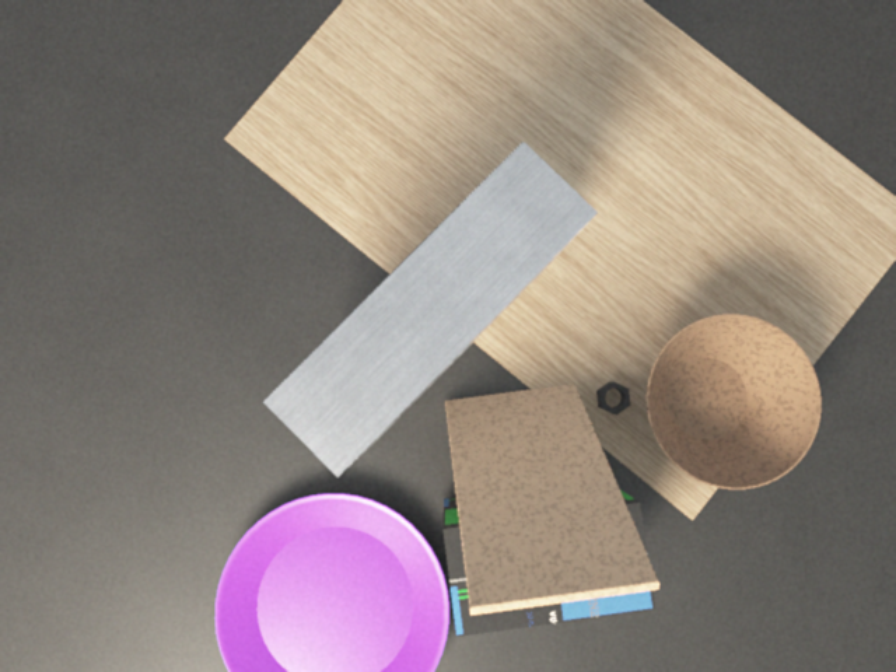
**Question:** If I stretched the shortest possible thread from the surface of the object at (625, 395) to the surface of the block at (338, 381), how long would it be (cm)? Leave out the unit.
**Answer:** 8

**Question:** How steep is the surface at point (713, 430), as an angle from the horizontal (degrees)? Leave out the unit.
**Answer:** 1

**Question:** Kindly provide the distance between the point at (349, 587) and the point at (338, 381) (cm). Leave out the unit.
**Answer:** 19

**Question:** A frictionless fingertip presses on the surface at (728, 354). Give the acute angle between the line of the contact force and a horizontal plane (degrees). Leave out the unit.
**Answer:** 41

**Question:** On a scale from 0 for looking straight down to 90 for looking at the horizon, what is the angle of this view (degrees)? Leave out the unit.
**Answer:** 4

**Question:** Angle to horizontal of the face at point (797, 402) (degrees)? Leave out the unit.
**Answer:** 61

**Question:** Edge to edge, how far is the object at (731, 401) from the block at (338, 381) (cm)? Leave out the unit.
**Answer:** 9

